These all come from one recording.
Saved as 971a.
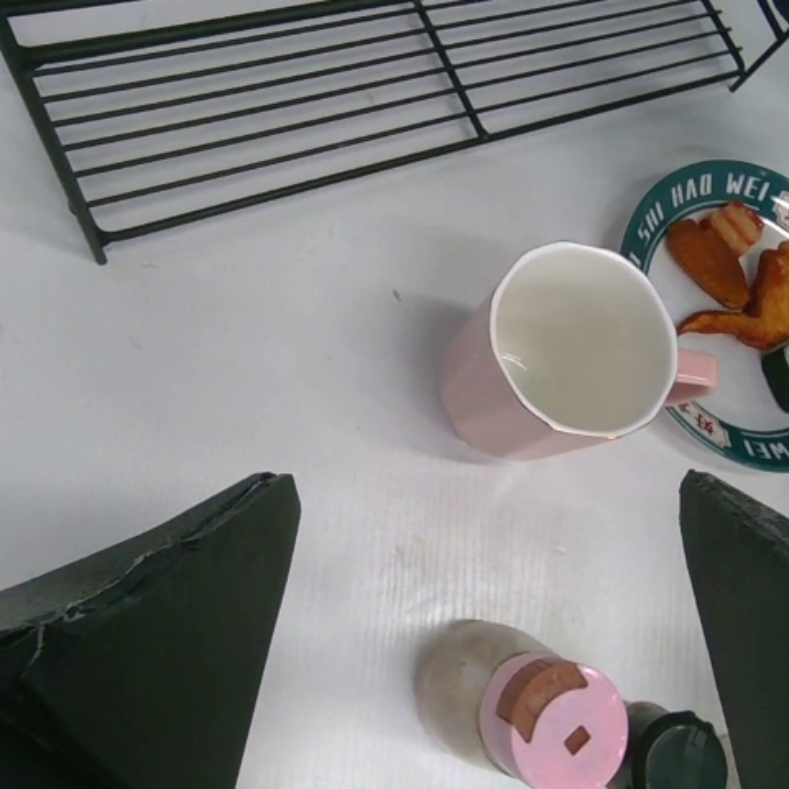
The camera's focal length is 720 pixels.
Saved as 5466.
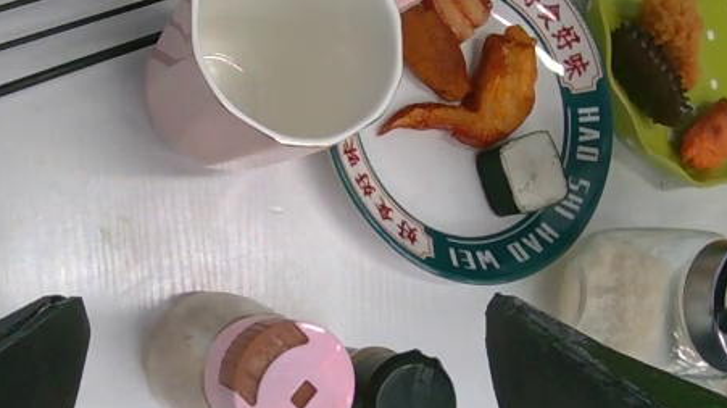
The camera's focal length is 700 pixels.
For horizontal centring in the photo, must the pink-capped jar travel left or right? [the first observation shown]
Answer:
Left
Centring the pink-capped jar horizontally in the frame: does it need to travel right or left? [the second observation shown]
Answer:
Right
